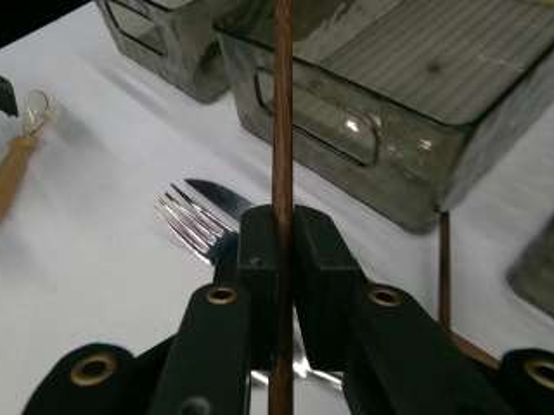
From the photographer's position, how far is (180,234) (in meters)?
0.222

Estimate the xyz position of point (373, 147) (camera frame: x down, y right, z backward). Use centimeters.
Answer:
(-2.8, 4.5, -18.2)

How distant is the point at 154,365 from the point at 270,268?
0.027m

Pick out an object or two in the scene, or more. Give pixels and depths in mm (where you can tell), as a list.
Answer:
- tan handle (7, 177): 257 mm
- thin brown chopstick (281, 130)
- fork (193, 225): 225 mm

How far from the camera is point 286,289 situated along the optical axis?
0.090 meters

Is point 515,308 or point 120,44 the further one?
point 120,44

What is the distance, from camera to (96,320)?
0.195 m

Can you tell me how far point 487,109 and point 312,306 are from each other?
0.374 ft

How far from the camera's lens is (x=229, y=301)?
67 mm

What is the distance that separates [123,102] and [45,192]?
0.102m

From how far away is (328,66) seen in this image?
300mm

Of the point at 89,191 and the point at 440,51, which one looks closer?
the point at 89,191

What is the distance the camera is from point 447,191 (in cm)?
17.7

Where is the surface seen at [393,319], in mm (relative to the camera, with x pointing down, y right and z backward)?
(19, 20, -66)

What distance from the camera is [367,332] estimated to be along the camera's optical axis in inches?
2.56

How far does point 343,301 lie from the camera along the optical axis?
0.075 metres

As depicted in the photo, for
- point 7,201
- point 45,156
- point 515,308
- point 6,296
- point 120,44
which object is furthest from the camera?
point 120,44

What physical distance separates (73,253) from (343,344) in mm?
203
